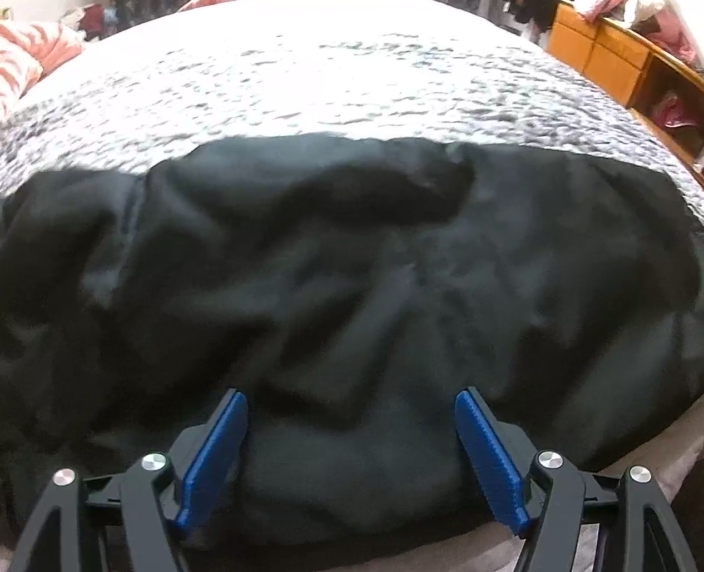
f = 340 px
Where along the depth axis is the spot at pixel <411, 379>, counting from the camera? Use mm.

134 millimeters

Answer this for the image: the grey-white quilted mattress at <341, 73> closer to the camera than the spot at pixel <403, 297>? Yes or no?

no

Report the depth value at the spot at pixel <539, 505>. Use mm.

59 millimeters

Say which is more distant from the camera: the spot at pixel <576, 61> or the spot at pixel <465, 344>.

the spot at pixel <576, 61>

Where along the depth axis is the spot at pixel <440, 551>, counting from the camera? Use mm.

109 millimeters

